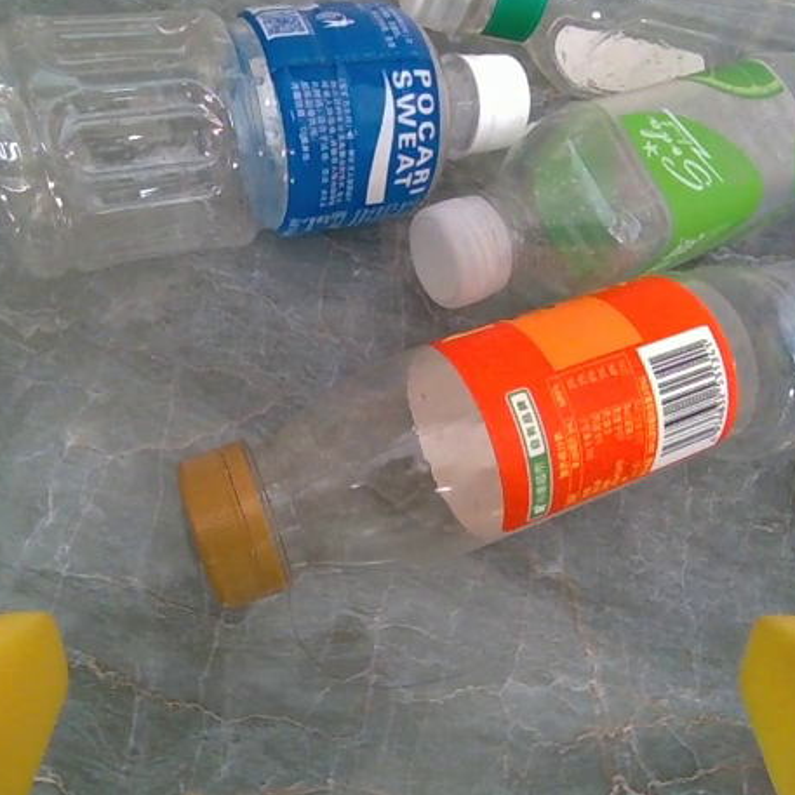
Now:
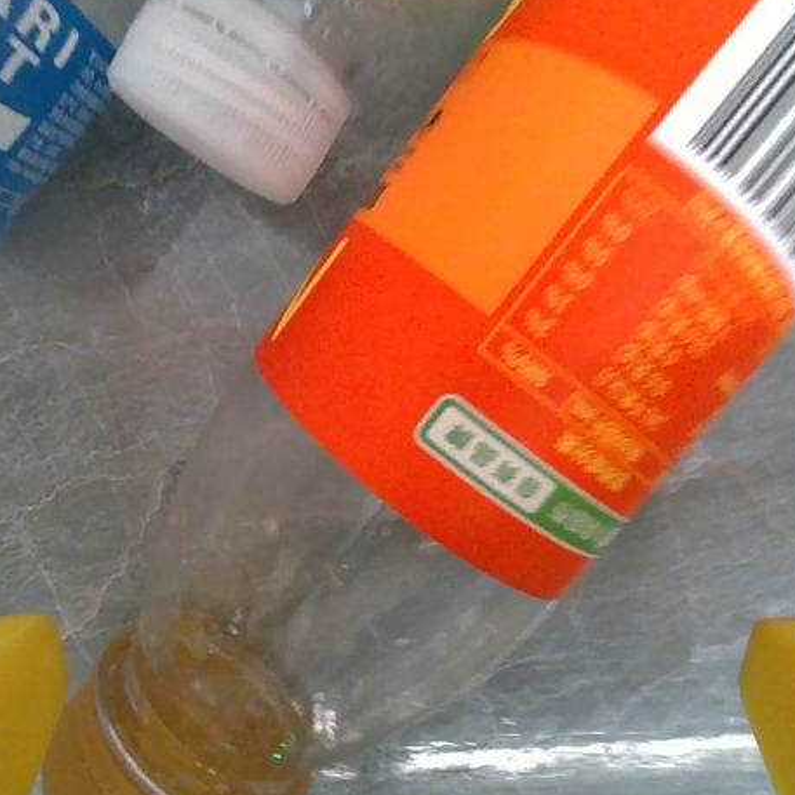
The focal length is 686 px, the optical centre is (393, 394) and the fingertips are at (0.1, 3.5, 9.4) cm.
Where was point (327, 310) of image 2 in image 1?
[485, 339]
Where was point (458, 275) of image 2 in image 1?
[548, 352]
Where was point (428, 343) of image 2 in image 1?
[526, 367]
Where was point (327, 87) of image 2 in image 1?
[506, 274]
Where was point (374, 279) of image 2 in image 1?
[513, 338]
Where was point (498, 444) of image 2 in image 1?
[534, 417]
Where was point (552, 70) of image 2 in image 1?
[610, 313]
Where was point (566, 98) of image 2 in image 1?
[612, 322]
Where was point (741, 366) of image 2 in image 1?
[626, 465]
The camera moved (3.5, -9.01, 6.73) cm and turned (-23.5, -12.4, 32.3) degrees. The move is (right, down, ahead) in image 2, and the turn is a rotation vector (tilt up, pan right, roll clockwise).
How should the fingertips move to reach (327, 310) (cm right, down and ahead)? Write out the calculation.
Same point in image 1: (485, 339)
Lens distortion: small
Without the rotation = (485, 339) rotated by (23.5, 12.4, -32.3) degrees = (520, -67)
Parallax in y = -67 − 310 = -377 px
Pixels from centre = -67 − 394 = -461 px
Depth = (focal length × move down − pixels from centre × move ahead) ÷ parallax = (686 × (-9.01) − (-461) × 6.73) ÷ (-377) = (-6180.86 − (-3102.53)) ÷ (-377) = -3078.33 ÷ (-377) = 8.2 cm
Right of the camera = (x − centre x) × depth ÷ focal length = (327 − 393) × 8.2 ÷ 686 = -0.8 cm
Down from the camera = (y − centre y) × depth ÷ focal length = (310 − 394) × 8.2 ÷ 686 = -1.0 cm
From the fingertips = (right, down, depth) − fingertips = (-0.8, -1.0, 8.2) − (0.1, 3.5, 9.4) = (-0.9, -4.5, -1.2) cm
Is that point where the fingertips would close? no
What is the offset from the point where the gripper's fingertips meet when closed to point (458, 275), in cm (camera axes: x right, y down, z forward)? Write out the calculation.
Same point in image 1: (548, 352)
Lens distortion: small
Without the rotation = (548, 352) rotated by (23.5, 12.4, -32.3) degrees = (596, -104)
Parallax in y = -104 − 275 = -379 px
Pixels from centre = -104 − 394 = -498 px
Depth = (focal length × move down − pixels from centre × move ahead) ÷ parallax = (686 × (-9.01) − (-498) × 6.73) ÷ (-379) = (-6180.86 − (-3351.54)) ÷ (-379) = -2829.32 ÷ (-379) = 7.5 cm
Right of the camera = (x − centre x) × depth ÷ focal length = (458 − 393) × 7.5 ÷ 686 = 0.7 cm
Down from the camera = (y − centre y) × depth ÷ focal length = (275 − 394) × 7.5 ÷ 686 = -1.3 cm
From the fingertips = (right, down, depth) − fingertips = (0.7, -1.3, 7.5) − (0.1, 3.5, 9.4) = (0.6, -4.8, -1.9) cm
Is that point where the fingertips would close? no
